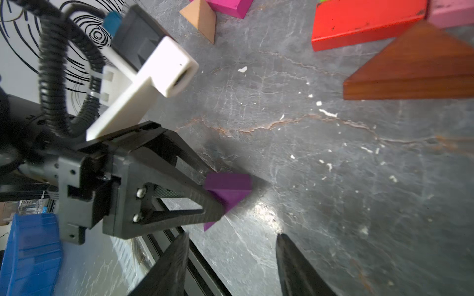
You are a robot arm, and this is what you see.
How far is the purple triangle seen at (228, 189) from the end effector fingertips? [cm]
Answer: 4.4cm
